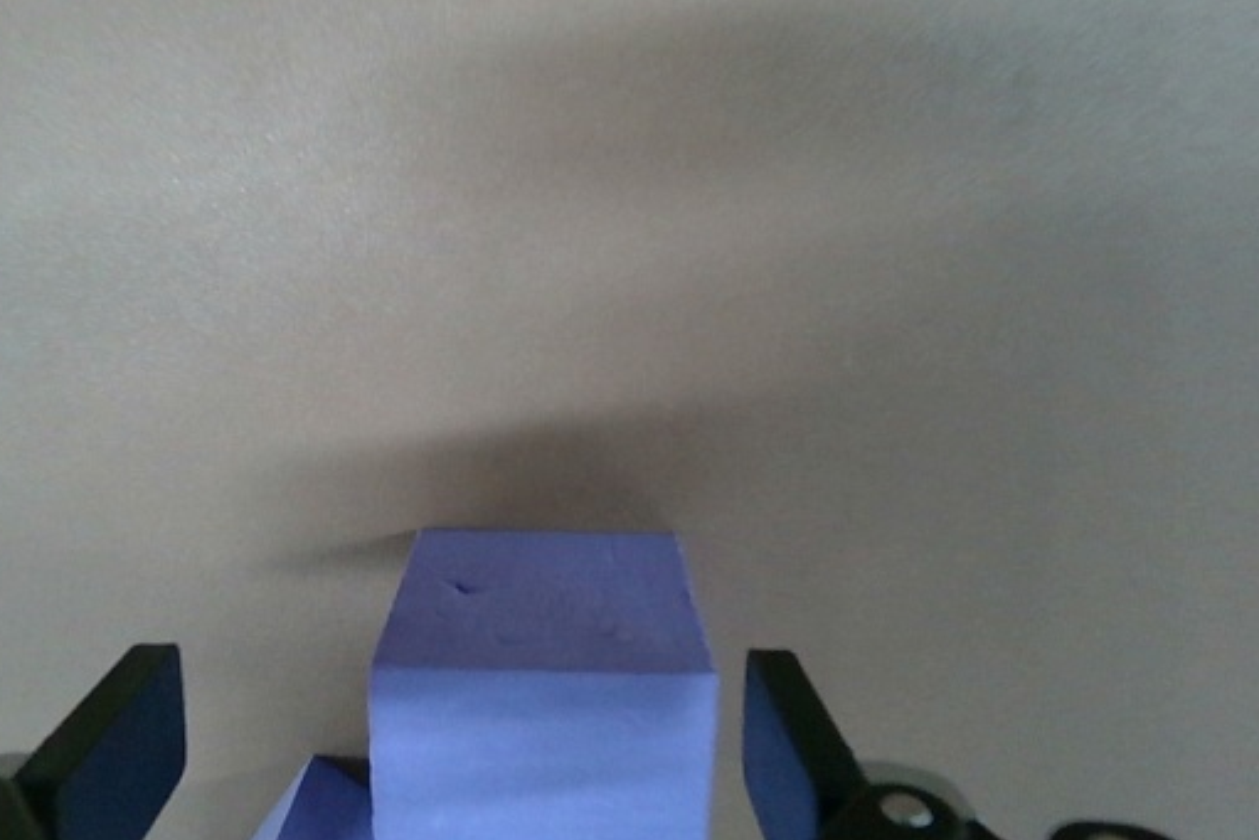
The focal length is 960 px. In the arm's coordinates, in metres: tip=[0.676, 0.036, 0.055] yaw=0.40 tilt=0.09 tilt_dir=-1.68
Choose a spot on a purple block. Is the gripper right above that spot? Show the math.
Purple block: at (545, 683)
Going straight down, the gripper lands at: (462, 704)
Error right in the picture ≈ 0.014 m
Error up in the picture ≈ 0.006 m
Picture right, in the arm's axes = (cos(yaw), sin(yaw)) = (cos(0.40), sin(0.40)) = (0.921, 0.389)
Picture up, in the arm's axes = (-sin(yaw), cos(yaw)) = (-0.389, 0.921)
Move = error right * picture right + error up * picture up = 0.014 * (0.921, 0.389) + 0.006 * (-0.389, 0.921) = (0.011, 0.011) m
Target = tip + move = (0.676, 0.036) + (0.011, 0.011) = (0.687, 0.047) m
Length of the move = sqrt(0.011^2 + 0.011^2) = 0.016 m
Lined up (within 0.02 m)? 0.016 < 0.02, so yes
